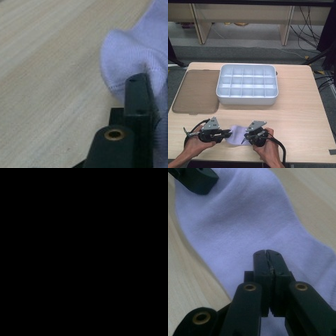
When you look at this picture and think about how far things are from the camera, which would you say is nearer, the spot at x=2, y=72 or the spot at x=13, y=12?
Out of the spot at x=2, y=72 and the spot at x=13, y=12, closest to the camera is the spot at x=2, y=72.

Estimate the distance from the camera to the spot at x=60, y=18. Round it.
Looking through the camera, the spot at x=60, y=18 is about 0.19 m away.

Which has the larger depth value, the spot at x=158, y=116 or the spot at x=109, y=2?
Of the spot at x=158, y=116 and the spot at x=109, y=2, the camera is farther from the spot at x=109, y=2.

What is the direct line distance between the spot at x=13, y=12 and the spot at x=60, y=18? Round it.
The distance of the spot at x=13, y=12 from the spot at x=60, y=18 is about 0.03 m.

The spot at x=89, y=89 — depth? Round it.
The camera is separated from the spot at x=89, y=89 by 0.16 m.

